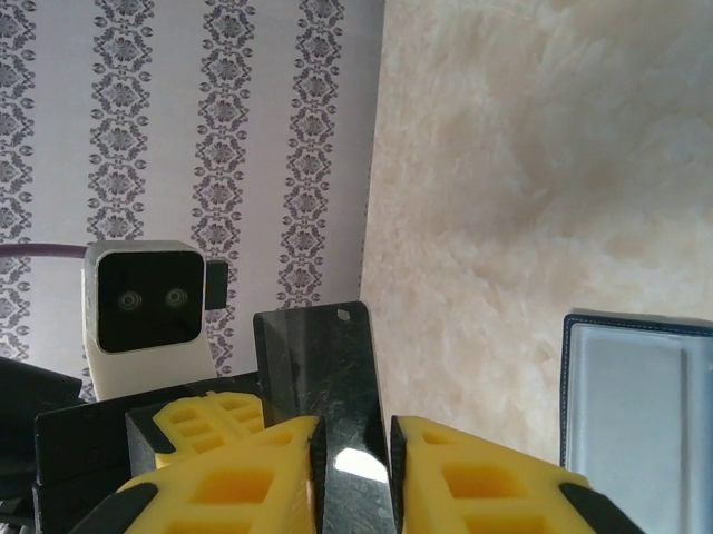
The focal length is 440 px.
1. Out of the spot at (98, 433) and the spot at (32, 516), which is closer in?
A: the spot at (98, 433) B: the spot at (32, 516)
A
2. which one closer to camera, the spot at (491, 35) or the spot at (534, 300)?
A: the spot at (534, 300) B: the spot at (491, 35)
A
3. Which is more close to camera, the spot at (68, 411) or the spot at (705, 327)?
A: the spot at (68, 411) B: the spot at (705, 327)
A
